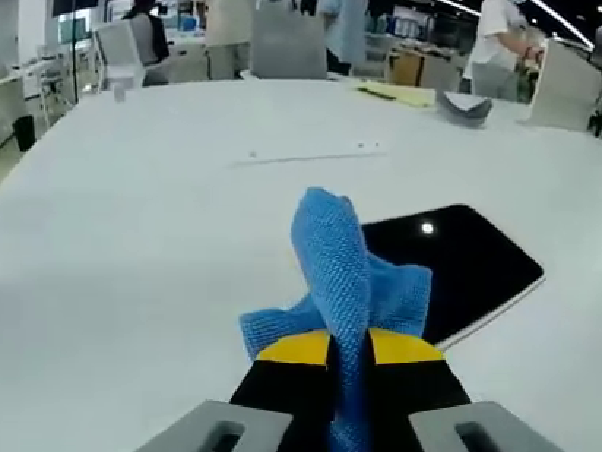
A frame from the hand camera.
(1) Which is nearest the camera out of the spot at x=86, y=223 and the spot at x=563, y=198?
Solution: spot at x=86, y=223
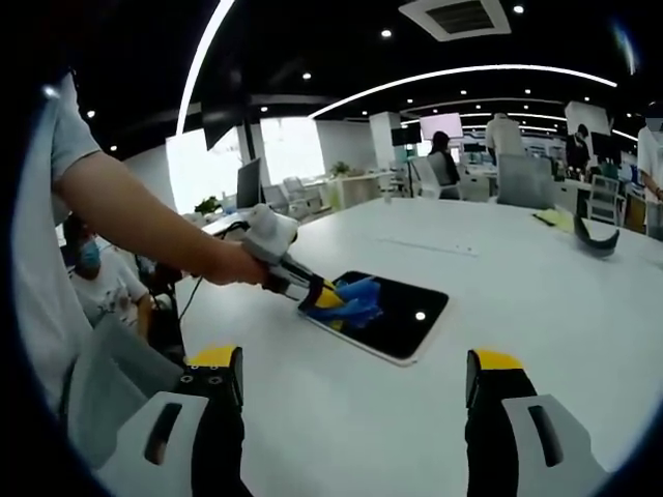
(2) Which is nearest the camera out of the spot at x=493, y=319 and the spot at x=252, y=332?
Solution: spot at x=493, y=319
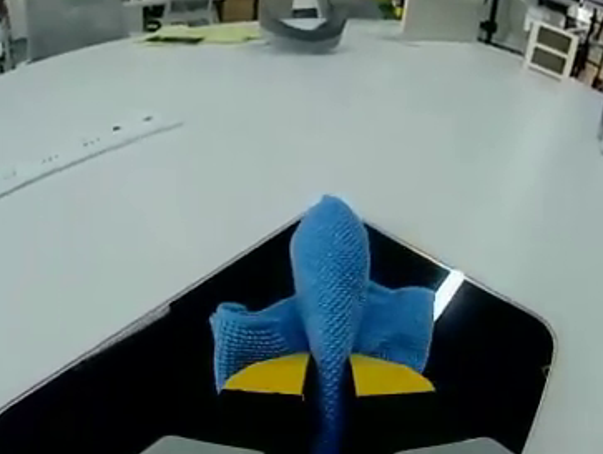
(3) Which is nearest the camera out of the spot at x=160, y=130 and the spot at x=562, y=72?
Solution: spot at x=160, y=130
